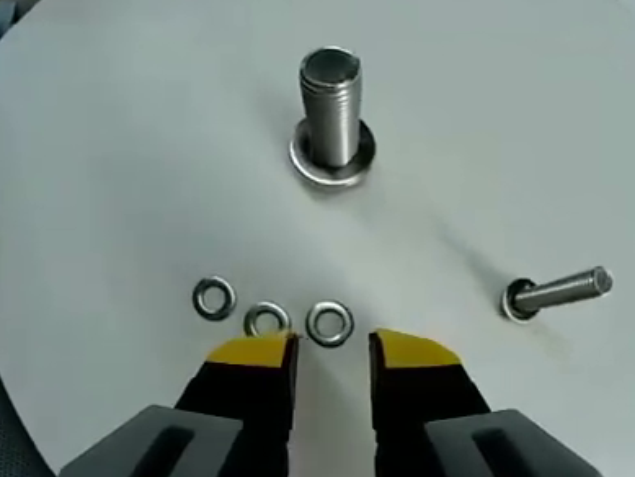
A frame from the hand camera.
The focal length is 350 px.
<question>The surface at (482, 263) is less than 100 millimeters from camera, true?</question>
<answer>no</answer>
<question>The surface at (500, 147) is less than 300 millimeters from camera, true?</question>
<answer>yes</answer>
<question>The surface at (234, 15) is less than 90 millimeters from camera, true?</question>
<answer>no</answer>
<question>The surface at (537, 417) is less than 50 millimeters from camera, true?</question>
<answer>no</answer>
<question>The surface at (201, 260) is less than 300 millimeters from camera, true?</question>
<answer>yes</answer>
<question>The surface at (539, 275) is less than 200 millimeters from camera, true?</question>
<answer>yes</answer>
